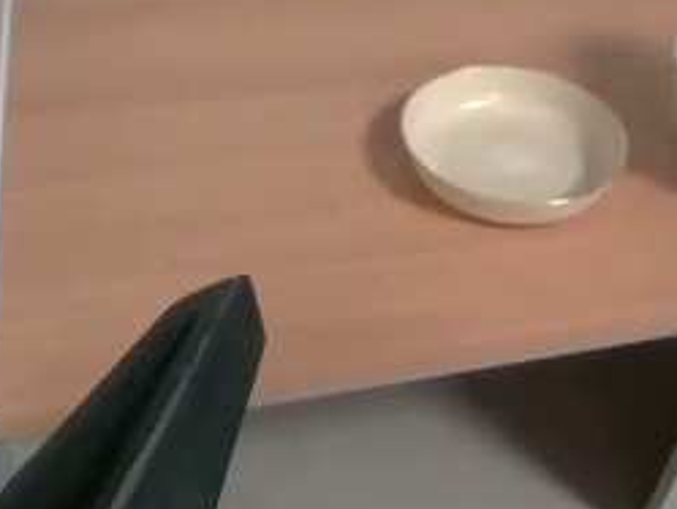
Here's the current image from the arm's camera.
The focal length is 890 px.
Please verify whether the lens is less than 40 centimeters from the saucer seen at (515,140). Answer in JSON.
=> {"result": false}
Guess how far the spot at pixel (349,200) is from the lens. Measure in centimeters. Answer in JSON.
=> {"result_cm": 54.5}
Depth of the spot at pixel (278,1) from the viewer (centimeters)? Answer in JSON.
=> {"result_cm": 67.9}
Figure out whether the spot at pixel (254,34) or the spot at pixel (237,210) is nearer the camera. Answer in JSON.
=> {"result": "spot at pixel (237,210)"}
Is the spot at pixel (246,191) less than 40 centimeters away from where the picture was taken? Answer in JSON.
=> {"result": false}
Camera-to-spot at pixel (420,289) range (centimeters)? Answer in JSON.
=> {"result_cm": 49.7}
